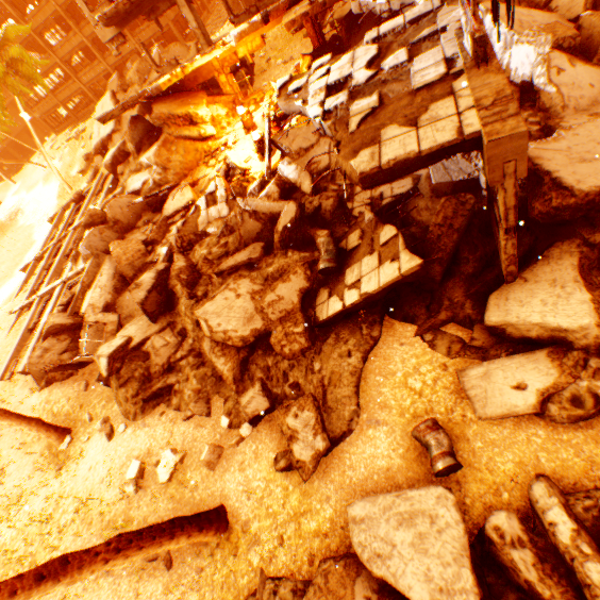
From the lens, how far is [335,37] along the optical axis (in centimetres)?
1609

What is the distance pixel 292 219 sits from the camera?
931 centimetres

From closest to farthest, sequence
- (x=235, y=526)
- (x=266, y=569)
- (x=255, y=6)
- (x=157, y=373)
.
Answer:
(x=266, y=569), (x=235, y=526), (x=157, y=373), (x=255, y=6)

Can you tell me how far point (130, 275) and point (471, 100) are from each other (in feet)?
44.8

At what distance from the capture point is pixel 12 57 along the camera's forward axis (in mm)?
29492

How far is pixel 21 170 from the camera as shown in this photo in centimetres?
5540

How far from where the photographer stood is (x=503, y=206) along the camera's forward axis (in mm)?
4900

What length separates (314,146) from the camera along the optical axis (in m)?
11.8

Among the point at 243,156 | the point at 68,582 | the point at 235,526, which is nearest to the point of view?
the point at 68,582

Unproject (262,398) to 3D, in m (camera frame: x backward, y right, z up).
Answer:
(-7.86, -0.87, -2.30)

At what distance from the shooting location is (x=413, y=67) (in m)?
6.06

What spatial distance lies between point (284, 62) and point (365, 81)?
50.7 ft

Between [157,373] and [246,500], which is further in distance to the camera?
[157,373]

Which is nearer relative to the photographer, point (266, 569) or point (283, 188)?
point (266, 569)

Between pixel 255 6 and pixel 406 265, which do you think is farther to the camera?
pixel 255 6

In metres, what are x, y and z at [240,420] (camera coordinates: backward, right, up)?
(-8.26, -1.43, -2.96)

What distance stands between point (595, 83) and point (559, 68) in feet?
3.19

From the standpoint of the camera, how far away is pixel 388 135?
17.3 feet

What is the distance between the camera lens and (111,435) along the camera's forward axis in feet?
33.0

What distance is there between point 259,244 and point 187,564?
7947 millimetres

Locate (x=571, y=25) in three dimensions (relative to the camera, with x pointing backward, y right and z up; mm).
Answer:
(-10121, 8059, 8122)

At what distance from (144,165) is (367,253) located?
49.8 ft

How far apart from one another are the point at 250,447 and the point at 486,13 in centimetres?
1365
